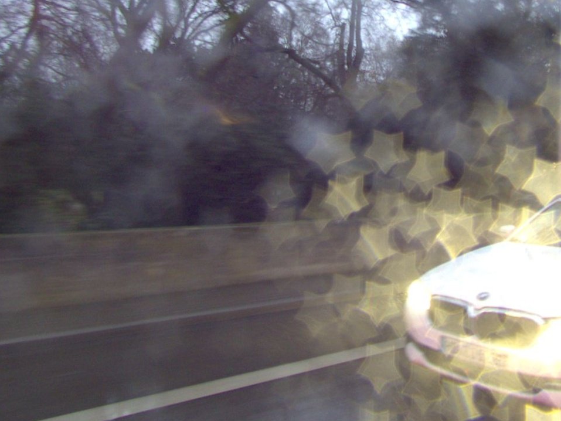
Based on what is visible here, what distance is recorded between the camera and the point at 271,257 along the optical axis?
8.08m

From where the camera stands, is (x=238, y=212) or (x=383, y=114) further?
(x=383, y=114)

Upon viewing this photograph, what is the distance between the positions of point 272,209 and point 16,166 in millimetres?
3777

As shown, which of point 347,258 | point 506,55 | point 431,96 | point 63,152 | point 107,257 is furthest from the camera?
point 506,55

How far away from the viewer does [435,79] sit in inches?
463

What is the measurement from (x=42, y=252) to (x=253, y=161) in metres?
3.67

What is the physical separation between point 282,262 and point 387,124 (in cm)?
538

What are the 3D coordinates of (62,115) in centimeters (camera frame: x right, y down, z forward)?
(-286, -122, 800)

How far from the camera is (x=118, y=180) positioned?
31.6 feet

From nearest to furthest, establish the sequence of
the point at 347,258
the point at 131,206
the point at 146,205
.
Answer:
the point at 347,258
the point at 131,206
the point at 146,205

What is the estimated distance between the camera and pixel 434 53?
39.4 ft

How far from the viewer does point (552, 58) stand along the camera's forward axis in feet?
51.2

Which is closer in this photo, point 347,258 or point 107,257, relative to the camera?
point 107,257

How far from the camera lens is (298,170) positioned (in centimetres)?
995

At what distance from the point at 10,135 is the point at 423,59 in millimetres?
8024

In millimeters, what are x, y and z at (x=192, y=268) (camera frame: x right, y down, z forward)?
(-1071, 687, 7406)

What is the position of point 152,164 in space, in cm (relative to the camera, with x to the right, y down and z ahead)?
(-197, -70, 932)

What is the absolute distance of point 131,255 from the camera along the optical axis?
6.91m

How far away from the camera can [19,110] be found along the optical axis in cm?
759

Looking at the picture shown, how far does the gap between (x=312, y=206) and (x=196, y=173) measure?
6.81ft

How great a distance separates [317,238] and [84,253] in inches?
127

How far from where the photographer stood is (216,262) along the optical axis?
7.55 m

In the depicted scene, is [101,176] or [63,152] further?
[101,176]
